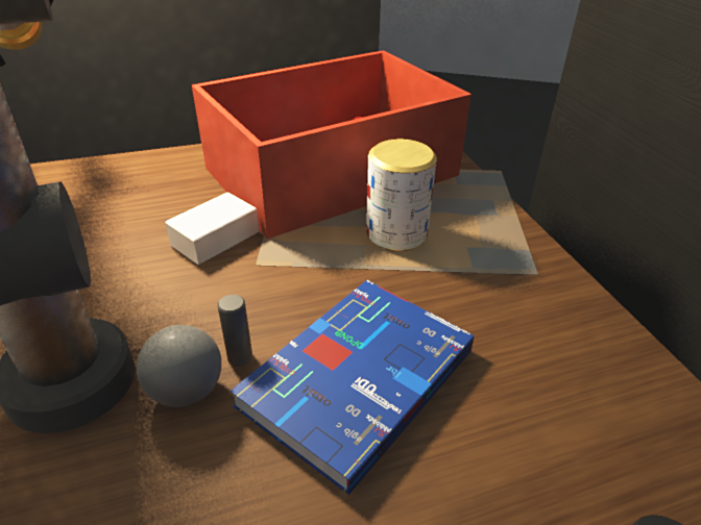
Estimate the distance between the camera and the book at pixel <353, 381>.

roughly 46.4 centimetres

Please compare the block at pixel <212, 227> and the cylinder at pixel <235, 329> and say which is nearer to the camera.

the cylinder

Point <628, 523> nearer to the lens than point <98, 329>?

yep

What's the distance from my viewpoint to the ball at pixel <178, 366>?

roughly 42.9 centimetres

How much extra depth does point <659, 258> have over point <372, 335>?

roughly 34.4 centimetres

